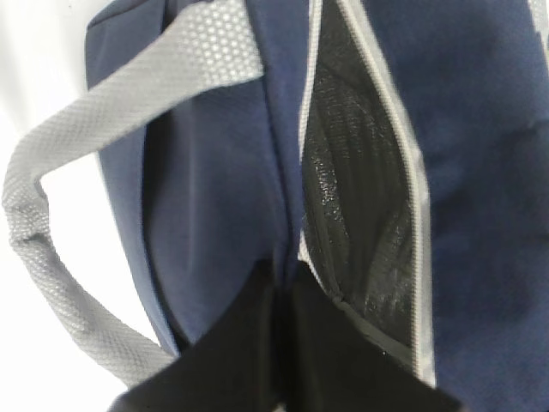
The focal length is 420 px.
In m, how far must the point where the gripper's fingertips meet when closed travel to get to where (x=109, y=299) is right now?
0.230

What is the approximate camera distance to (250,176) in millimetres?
115

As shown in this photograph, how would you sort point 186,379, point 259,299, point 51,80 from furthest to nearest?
point 51,80, point 259,299, point 186,379

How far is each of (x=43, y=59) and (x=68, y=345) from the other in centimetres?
19.7

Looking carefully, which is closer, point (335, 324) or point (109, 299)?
point (335, 324)

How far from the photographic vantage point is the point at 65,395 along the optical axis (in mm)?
303

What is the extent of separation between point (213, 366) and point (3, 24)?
0.291 metres

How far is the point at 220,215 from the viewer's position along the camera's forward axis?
0.124m

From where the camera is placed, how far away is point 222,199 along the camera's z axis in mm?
123

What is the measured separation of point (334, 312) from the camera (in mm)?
89

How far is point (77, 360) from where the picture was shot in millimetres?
305

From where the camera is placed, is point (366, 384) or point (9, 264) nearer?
point (366, 384)

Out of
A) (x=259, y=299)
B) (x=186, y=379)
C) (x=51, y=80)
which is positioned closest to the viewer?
(x=186, y=379)

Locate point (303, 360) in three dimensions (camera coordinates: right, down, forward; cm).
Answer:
(0.5, 3.0, 7.5)

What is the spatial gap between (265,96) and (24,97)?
0.776ft

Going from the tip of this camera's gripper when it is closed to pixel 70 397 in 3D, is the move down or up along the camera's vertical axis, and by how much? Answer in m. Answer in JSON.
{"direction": "down", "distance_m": 0.115}

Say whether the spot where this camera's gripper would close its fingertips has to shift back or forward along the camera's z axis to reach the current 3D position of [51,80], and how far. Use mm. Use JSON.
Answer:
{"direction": "forward", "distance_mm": 161}

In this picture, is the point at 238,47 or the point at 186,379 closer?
the point at 186,379

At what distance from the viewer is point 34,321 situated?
294mm

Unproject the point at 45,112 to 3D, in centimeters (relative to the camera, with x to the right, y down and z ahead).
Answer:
(-15.1, -5.2, 28.2)

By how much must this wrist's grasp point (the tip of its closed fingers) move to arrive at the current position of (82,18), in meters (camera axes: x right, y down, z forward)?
(-0.129, -0.146, 0.160)

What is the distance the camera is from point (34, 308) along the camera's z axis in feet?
0.962

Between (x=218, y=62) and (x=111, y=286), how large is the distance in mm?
248

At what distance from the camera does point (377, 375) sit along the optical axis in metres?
0.066

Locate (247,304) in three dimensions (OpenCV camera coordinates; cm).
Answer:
(-0.6, 2.4, 9.1)

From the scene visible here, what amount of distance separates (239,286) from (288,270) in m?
0.023

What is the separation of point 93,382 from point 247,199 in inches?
10.44
